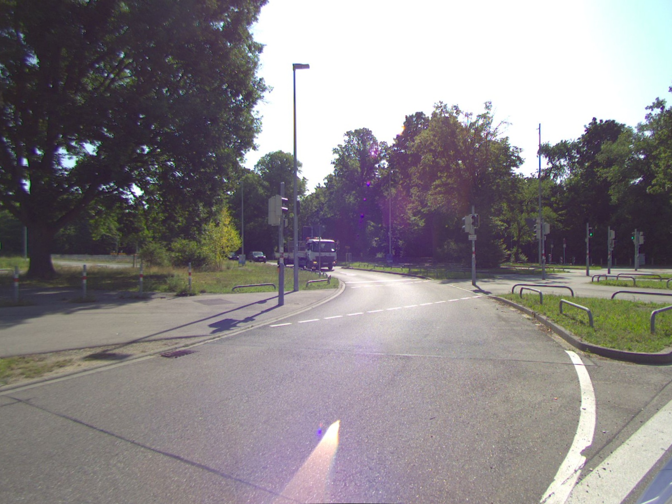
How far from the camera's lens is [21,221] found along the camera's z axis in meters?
20.8

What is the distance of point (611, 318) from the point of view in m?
7.95

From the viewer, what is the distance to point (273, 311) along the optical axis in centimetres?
1107

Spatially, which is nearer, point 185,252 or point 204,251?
point 185,252

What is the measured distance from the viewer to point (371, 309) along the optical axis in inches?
438

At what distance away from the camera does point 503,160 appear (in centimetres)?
3507

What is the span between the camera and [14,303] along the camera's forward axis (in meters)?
10.9

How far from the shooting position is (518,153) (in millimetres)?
36861

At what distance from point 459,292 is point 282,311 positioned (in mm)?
7355

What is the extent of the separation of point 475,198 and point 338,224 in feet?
133

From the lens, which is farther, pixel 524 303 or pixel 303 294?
pixel 303 294

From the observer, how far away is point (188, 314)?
10.2 m

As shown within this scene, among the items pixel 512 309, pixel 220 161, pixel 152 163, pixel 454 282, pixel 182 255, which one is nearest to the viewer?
pixel 512 309

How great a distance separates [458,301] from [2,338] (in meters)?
10.8

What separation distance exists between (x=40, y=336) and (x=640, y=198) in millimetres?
71171

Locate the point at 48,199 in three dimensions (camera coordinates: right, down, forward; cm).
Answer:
(-1356, -240, 2024)

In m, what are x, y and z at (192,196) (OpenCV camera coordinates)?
(-6.43, -2.40, 19.05)

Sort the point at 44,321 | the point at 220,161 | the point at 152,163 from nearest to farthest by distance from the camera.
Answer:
the point at 44,321
the point at 220,161
the point at 152,163

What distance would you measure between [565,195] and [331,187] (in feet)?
127

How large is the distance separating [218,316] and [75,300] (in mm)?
4782

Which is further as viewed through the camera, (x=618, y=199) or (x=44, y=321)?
(x=618, y=199)

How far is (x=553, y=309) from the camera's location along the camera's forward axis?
952 cm

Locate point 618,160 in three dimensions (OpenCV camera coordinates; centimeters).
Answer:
(3459, -1079, 4950)
